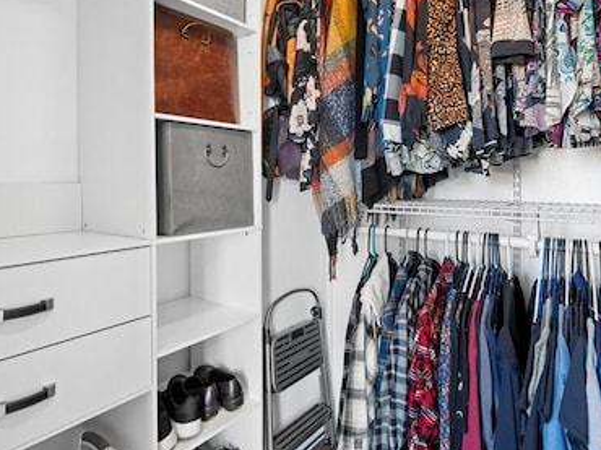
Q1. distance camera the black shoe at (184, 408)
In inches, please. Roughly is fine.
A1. Somewhere near 52 in.

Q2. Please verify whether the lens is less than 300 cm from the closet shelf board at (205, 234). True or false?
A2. True.

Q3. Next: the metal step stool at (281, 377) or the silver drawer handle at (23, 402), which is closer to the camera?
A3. The silver drawer handle, by the look of it.

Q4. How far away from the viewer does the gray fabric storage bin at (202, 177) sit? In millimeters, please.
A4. Depth: 1293 mm.

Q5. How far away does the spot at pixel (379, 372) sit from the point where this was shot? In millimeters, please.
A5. About 1432 mm from the camera.

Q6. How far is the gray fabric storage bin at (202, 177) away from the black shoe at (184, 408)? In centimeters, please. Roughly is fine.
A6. About 61 cm, straight-line.

